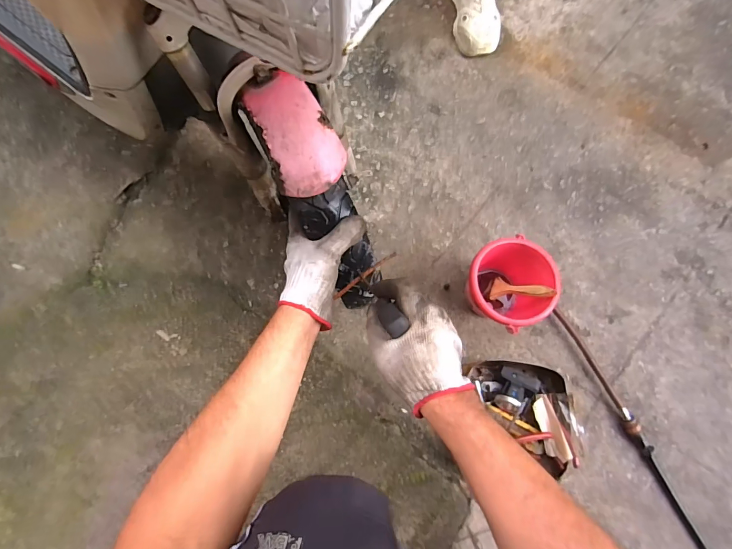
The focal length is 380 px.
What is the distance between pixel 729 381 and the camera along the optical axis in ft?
2.54

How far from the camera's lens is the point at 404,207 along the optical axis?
0.82 meters

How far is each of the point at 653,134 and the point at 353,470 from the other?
1008 millimetres

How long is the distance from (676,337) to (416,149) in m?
0.68

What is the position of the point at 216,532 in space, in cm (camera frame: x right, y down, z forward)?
(-11.6, 20.1, 29.3)

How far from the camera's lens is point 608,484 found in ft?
2.36

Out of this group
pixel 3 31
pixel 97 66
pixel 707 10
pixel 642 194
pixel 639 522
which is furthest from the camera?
pixel 707 10

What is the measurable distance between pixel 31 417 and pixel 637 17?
1629 millimetres

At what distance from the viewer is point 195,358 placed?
70.0 centimetres

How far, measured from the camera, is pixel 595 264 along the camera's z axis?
2.639ft

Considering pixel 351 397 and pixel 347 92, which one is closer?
pixel 351 397

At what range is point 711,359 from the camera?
0.78 meters

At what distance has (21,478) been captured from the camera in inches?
24.45

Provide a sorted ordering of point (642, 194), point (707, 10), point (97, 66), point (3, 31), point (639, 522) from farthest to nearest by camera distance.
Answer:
point (707, 10), point (642, 194), point (639, 522), point (3, 31), point (97, 66)

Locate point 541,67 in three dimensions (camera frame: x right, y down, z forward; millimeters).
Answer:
(433, -509, 929)

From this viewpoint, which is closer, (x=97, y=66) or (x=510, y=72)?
(x=97, y=66)

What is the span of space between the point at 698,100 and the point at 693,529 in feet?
3.13

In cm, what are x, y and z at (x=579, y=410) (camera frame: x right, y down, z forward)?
(42.1, 26.9, 74.5)

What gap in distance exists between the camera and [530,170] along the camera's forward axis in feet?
2.80

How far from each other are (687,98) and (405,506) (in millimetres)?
1137

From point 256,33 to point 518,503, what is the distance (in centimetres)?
37.6

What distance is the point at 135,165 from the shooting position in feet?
2.77

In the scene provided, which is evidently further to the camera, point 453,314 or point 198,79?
point 453,314
